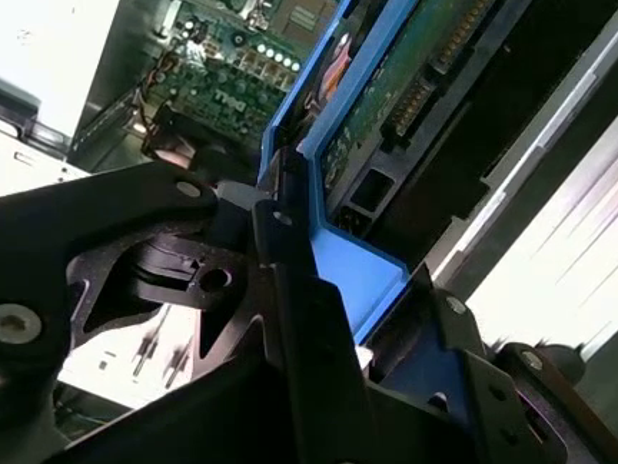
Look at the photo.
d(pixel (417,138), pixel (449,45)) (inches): 0.8
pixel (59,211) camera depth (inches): 3.5
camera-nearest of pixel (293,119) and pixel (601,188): pixel (293,119)
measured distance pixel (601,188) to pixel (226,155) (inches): 13.3
